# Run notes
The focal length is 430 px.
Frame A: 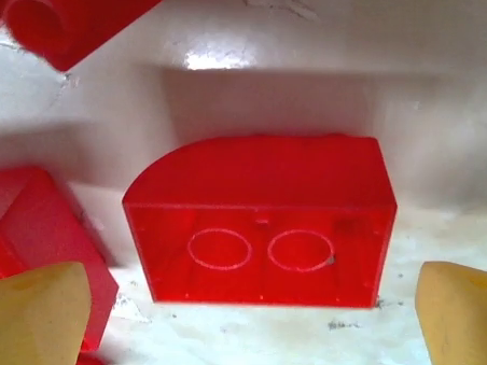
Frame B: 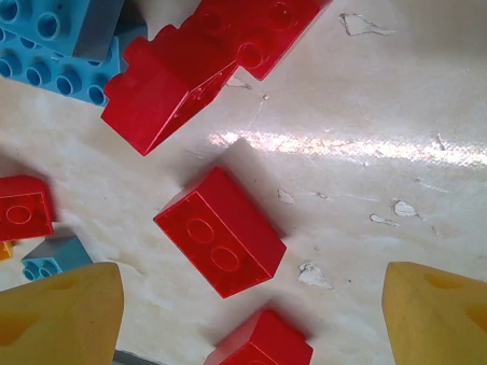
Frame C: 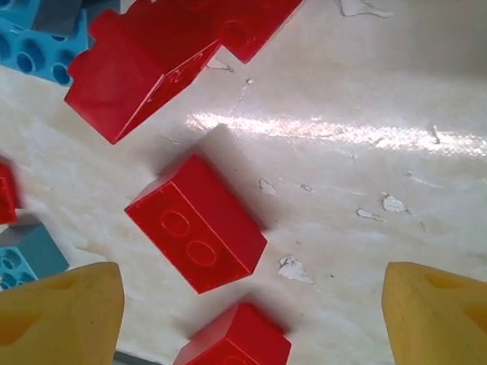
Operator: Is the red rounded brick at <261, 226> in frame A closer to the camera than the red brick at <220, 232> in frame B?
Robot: Yes.
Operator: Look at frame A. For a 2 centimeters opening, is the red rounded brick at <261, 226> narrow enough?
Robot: No.
